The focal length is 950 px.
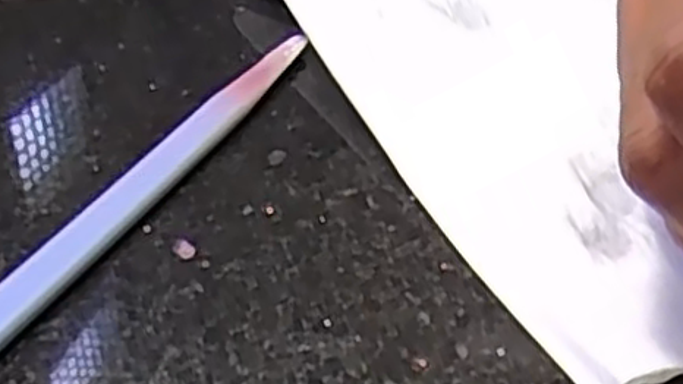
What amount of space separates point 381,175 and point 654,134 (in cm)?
7.0

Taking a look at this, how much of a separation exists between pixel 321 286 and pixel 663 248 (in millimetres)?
66

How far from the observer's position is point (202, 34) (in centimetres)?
24.8

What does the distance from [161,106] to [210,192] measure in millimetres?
37

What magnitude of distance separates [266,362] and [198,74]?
0.320 ft

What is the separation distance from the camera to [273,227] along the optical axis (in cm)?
18.6

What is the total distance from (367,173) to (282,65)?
44mm

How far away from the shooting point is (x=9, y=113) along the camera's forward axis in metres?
0.21

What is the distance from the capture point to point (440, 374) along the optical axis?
0.16 meters

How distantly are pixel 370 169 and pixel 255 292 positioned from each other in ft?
0.14

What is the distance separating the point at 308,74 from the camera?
23.2cm

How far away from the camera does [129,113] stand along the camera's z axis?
0.22 meters

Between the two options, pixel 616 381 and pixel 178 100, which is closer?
pixel 616 381

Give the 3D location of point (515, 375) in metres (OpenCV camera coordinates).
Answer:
(0.029, 0.030, 0.158)

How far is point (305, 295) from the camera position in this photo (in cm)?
17.2

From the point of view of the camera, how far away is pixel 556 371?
6.26 inches

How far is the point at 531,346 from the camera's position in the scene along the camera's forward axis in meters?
0.16

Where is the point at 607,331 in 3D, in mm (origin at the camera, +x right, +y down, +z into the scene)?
(44, 23, 159)

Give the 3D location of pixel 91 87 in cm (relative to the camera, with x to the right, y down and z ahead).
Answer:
(-5.9, -2.5, 22.5)
